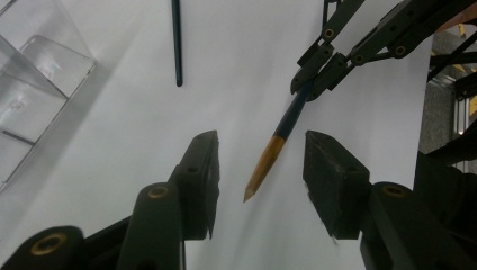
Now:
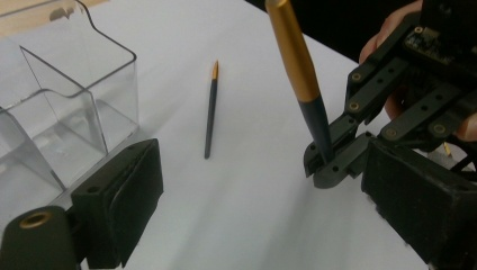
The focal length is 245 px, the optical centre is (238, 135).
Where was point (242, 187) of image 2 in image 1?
[223, 110]
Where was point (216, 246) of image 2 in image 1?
hidden
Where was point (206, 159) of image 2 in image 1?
[179, 86]
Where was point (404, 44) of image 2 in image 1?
moved
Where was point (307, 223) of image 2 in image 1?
[294, 136]
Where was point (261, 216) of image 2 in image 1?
[246, 137]
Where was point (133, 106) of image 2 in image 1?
[76, 39]
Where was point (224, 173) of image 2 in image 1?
[201, 99]
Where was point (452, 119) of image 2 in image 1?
moved
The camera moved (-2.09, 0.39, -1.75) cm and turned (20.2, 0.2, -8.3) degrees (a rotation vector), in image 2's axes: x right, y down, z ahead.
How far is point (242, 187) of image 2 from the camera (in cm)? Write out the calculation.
In image 1: (223, 110)
Lens distortion: small
Without the rotation = (223, 110) rotated by (-20.2, -0.2, 8.3) degrees = (219, 195)
Disparity in x = 219 - 242 = -23 px
Pixels from centre = 219 - 238 = -19 px
Depth = (focal length × move right - pixels from centre × move ahead) / disparity = (245 × (-2.09) - (-19) × (-1.75)) / (-23) = (-512.05 - 33.25) / (-23) = -545.3 / (-23) = 23.7 cm
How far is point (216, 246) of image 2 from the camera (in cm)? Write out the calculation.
In image 1: hidden, so can't triangulate
Depth by eye ≈ 19.8 cm
